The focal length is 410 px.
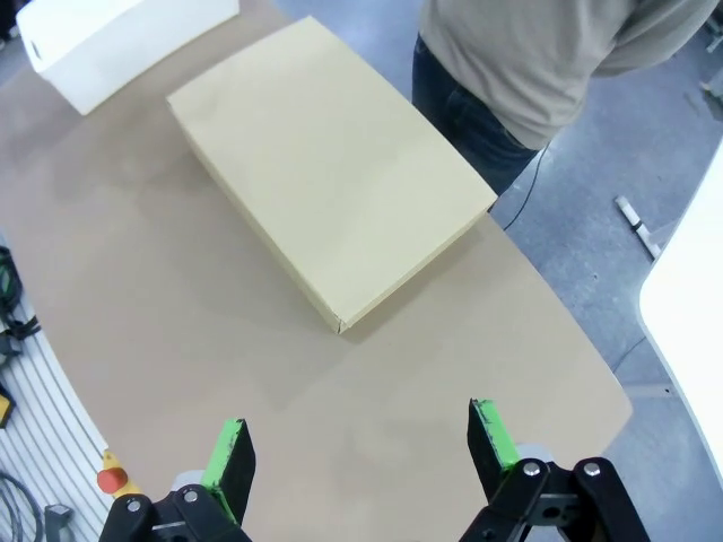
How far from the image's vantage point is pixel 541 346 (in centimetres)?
51.0

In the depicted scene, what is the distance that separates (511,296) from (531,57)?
33.3 centimetres

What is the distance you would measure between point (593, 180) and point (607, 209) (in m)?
0.15

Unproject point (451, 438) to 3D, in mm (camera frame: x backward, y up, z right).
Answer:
(-477, -194, 113)

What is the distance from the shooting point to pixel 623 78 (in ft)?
6.05

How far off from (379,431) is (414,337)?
0.12 metres

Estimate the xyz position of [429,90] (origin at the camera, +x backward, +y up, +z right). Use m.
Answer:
(-0.723, 0.366, 0.133)

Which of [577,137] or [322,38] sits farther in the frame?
[577,137]

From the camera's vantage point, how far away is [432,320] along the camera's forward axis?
0.51m

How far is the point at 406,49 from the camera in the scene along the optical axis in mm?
1770

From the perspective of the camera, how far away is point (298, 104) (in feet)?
1.39

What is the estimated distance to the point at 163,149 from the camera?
530 mm

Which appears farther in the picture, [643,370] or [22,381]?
[643,370]

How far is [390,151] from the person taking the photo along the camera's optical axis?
418 millimetres

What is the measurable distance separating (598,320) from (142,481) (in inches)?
64.39

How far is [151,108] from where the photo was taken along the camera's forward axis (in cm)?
54.5

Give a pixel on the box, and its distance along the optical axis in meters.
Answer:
(329, 169), 0.409 meters

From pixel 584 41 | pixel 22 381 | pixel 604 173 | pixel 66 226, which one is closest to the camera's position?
pixel 584 41
